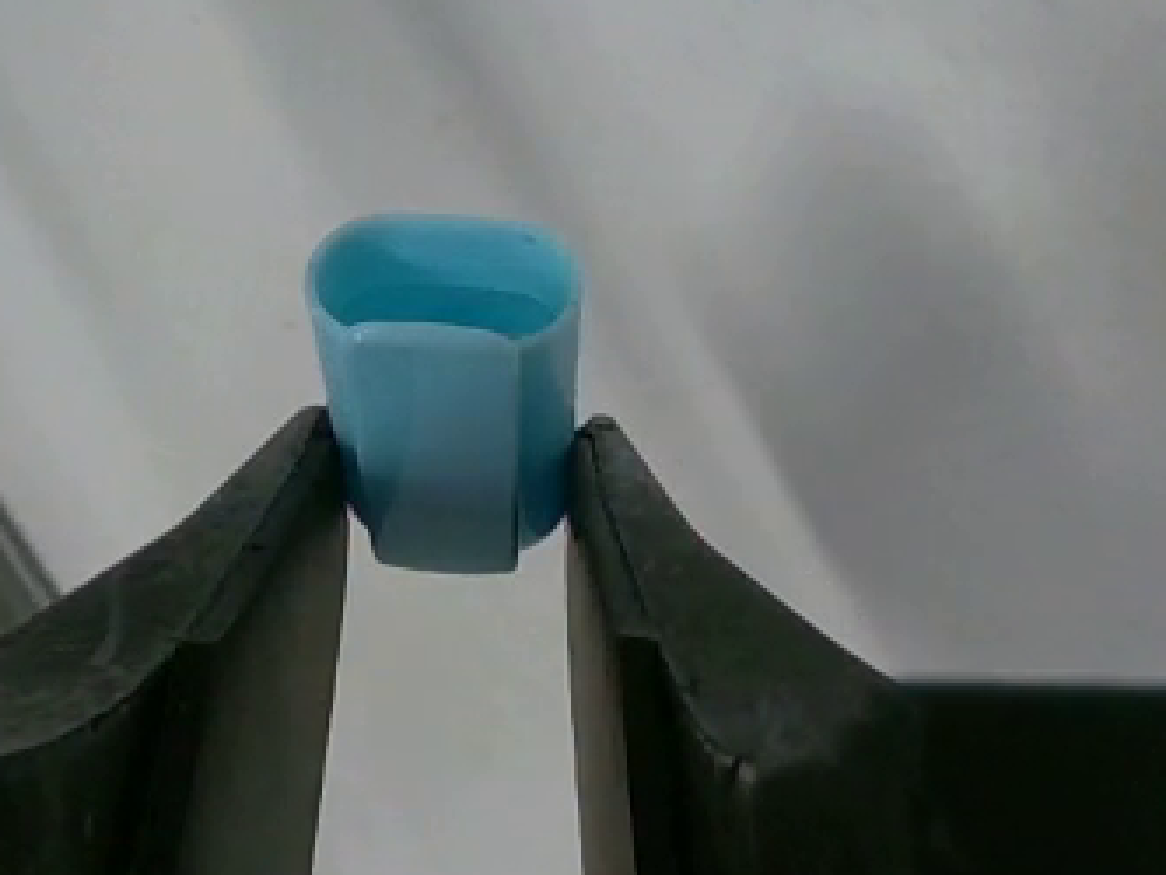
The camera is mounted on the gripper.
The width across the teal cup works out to 2.2cm.
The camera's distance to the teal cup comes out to 12.4cm.
